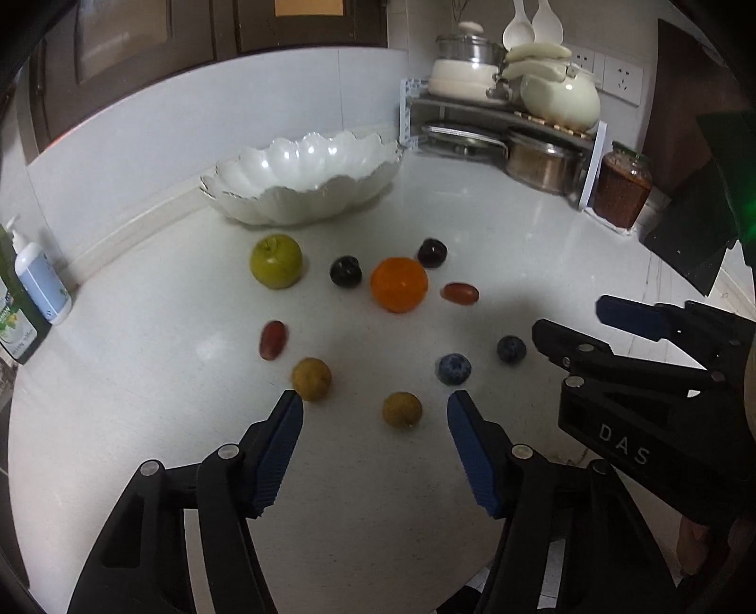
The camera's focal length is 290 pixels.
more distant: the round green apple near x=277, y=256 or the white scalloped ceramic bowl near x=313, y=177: white scalloped ceramic bowl
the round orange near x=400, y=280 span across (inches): 1.8
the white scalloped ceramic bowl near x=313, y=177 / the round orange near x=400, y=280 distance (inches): 12.7
